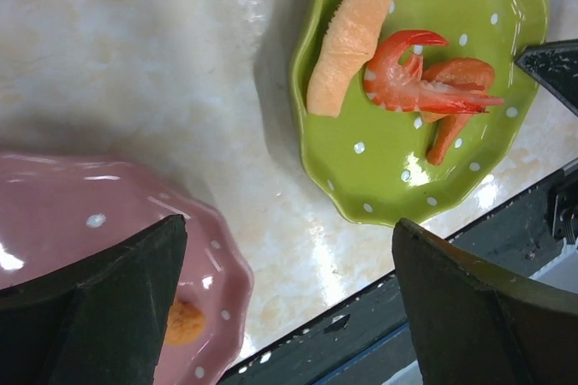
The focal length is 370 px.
Q1. In a left-to-right mirrored copy of this picture, which half holds the part of the green plate at pixel [486, 10]: left or right?
(A) left
(B) right
A1. (A) left

Q2. I want a half-size crop that excludes the part of the pink plate at pixel [20, 213]. Which half do I discard, right or left?
(A) right
(B) left
A2. (B) left

